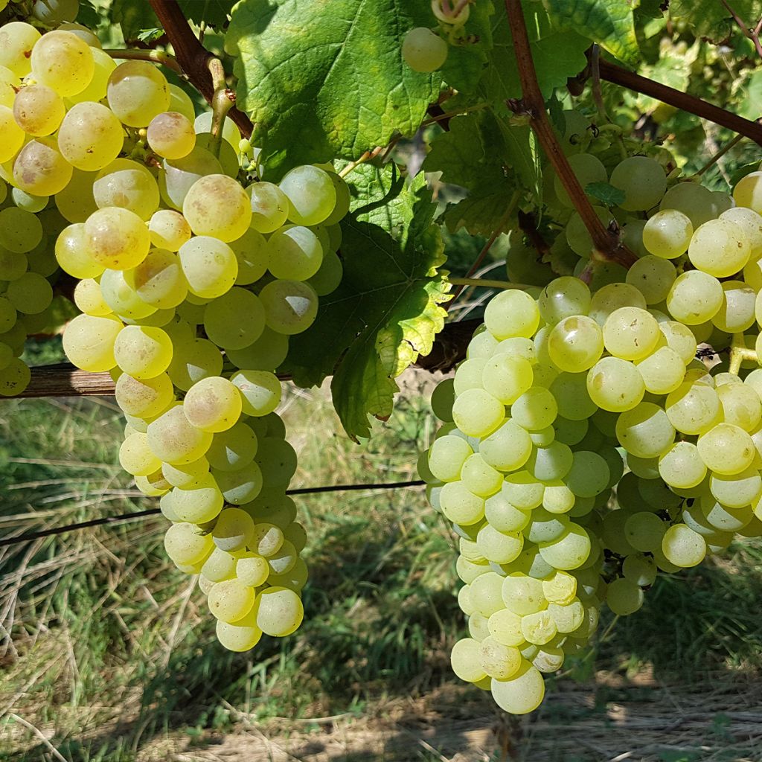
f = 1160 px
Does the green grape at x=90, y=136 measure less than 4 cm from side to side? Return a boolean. True
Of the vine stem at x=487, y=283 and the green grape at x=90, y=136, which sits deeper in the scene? Checking the vine stem at x=487, y=283 against the green grape at x=90, y=136, the farther from the camera turns out to be the vine stem.
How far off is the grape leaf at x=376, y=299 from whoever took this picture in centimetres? Relative to the camera, the grape leaf at x=376, y=299 sits at a depth of 37.7 cm.
